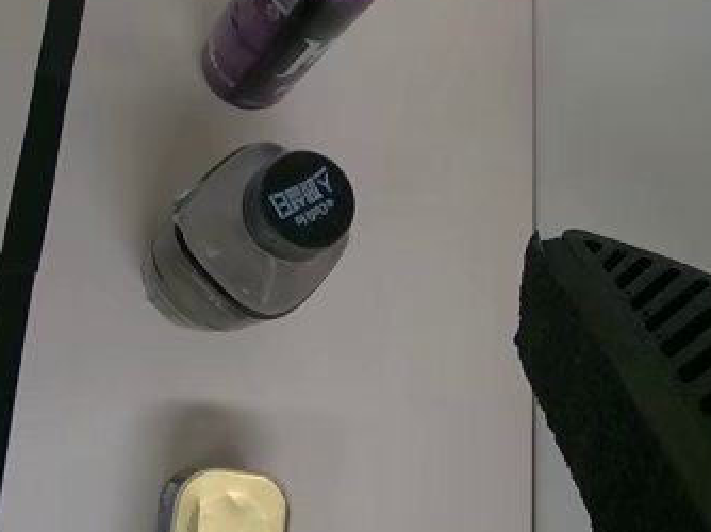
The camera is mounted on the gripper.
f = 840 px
<question>Say the depth of the spot at pixel x=56, y=460. Give it in centimetres. Digits only.</question>
<answer>41.0</answer>
<question>Depth estimate for the spot at pixel x=699, y=137, please. Give it in centimetres. Digits only.</question>
<answer>44.2</answer>
<question>Work out whether the spot at pixel x=145, y=388 or the spot at pixel x=205, y=294 is the more distant one.</question>
<answer>spot at pixel x=145, y=388</answer>
<question>Give the depth of the spot at pixel x=184, y=98 relative to the camera. Give it in centimetres. Digits only.</question>
<answer>47.0</answer>
<question>How far is the spot at pixel x=675, y=77 away from the spot at pixel x=56, y=460? Give it in centimetres. Digits only.</question>
<answer>38.2</answer>
<question>The spot at pixel x=205, y=294 from the spot at pixel x=333, y=350, distance? Give it in centimetres. Digits only.</question>
<answer>13.9</answer>
